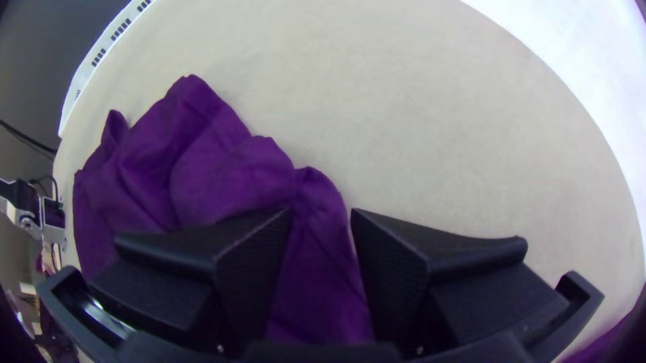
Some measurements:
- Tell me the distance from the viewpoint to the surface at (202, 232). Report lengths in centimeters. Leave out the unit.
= 5.7
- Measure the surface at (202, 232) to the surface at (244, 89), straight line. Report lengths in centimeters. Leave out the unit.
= 14.4
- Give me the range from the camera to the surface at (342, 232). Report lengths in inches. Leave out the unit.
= 4.6
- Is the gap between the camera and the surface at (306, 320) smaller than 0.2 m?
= Yes
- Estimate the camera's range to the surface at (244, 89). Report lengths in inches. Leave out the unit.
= 6.9
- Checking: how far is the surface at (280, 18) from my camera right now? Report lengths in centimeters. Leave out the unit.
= 19.8
